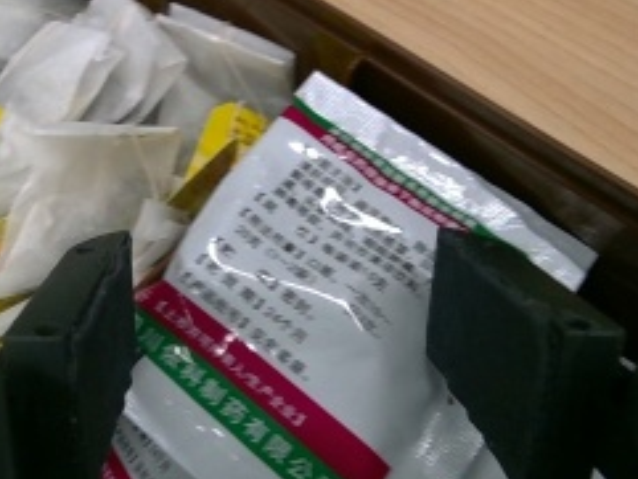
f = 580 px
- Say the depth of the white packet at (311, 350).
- The distance from the camera to the white packet at (311, 350) comes out to 110 mm.
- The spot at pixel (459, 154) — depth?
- The distance between the lens and the spot at pixel (459, 154) is 127 mm.
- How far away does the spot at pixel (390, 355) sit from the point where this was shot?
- From the viewpoint of this photo, the spot at pixel (390, 355) is 95 mm away.
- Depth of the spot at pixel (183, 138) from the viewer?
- The spot at pixel (183, 138) lies at roughly 143 mm from the camera.
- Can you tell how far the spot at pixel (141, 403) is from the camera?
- The spot at pixel (141, 403) is at a depth of 102 mm.
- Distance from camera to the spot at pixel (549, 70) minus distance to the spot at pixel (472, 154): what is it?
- From the camera, the spot at pixel (549, 70) is more distant than the spot at pixel (472, 154) by 78 mm.
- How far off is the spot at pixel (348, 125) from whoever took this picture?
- The depth of the spot at pixel (348, 125) is 105 mm.
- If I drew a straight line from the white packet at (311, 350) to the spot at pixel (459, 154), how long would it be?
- Measured in 3D, the distance from the white packet at (311, 350) to the spot at pixel (459, 154) is 53 mm.
